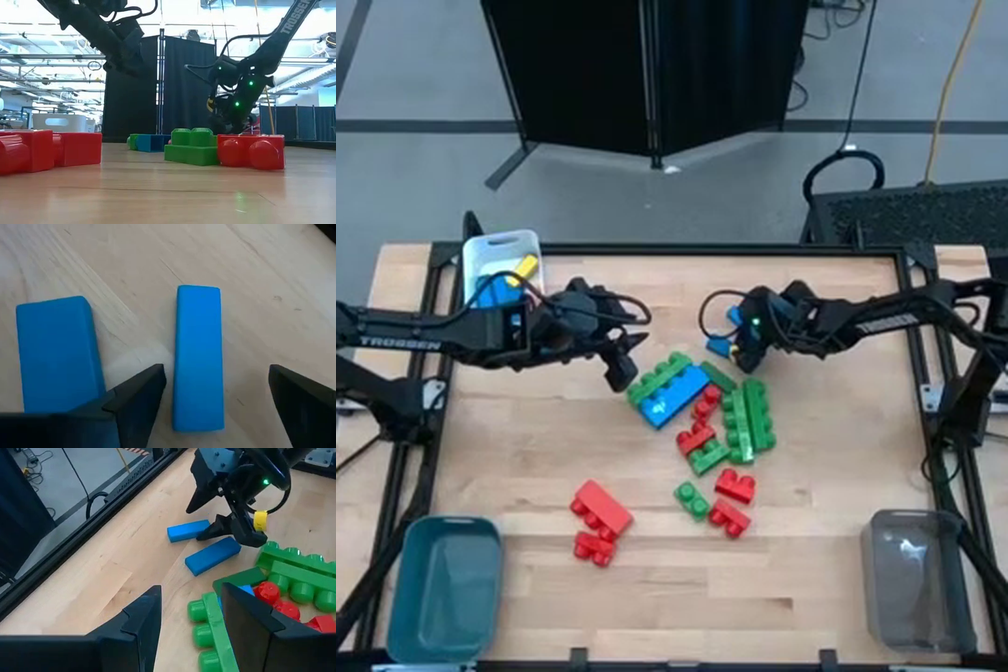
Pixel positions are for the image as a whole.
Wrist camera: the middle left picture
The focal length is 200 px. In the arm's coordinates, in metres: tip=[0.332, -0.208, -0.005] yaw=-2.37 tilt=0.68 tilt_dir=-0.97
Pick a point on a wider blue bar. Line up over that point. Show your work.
Wider blue bar: at (57, 351)
Where the gripper would land: (217, 372)
Error right in the picture ≈ -0.075 m
Error up in the picture ≈ 0.005 m
Picture right, in the arm's axes = (cos(yaw), sin(yaw)) = (cos(-2.37), sin(-2.37)) = (-0.717, -0.697)
Picture up, in the arm's axes = (-sin(yaw), cos(yaw)) = (0.697, -0.717)
Move = error right × picture right + error up × picture up = -0.075 × (-0.717, -0.697) + 0.005 × (0.697, -0.717) = (0.057, 0.049) m
Goal = tip + move = (0.332, -0.208) + (0.057, 0.049) = (0.389, -0.159) m
Distance to move = √(0.057² + 0.049²) = 0.075 m
Lined up before moving (within 0.02 m)? 0.075 ≥ 0.02, so no
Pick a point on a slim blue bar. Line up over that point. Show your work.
Slim blue bar: at (197, 356)
Where the gripper would land: (217, 372)
Error right in the picture ≈ -0.013 m
Error up in the picture ≈ 0.005 m
Picture right, in the arm's axes = (cos(yaw), sin(yaw)) = (cos(-2.37), sin(-2.37)) = (-0.717, -0.697)
Picture up, in the arm's axes = (-sin(yaw), cos(yaw)) = (0.697, -0.717)
Move = error right × picture right + error up × picture up = -0.013 × (-0.717, -0.697) + 0.005 × (0.697, -0.717) = (0.013, 0.005) m
Goal = tip + move = (0.332, -0.208) + (0.013, 0.005) = (0.345, -0.203) m
Distance to move = √(0.013² + 0.005²) = 0.014 m
Lined up before moving (within 0.02 m)? 0.014 < 0.02, so yes
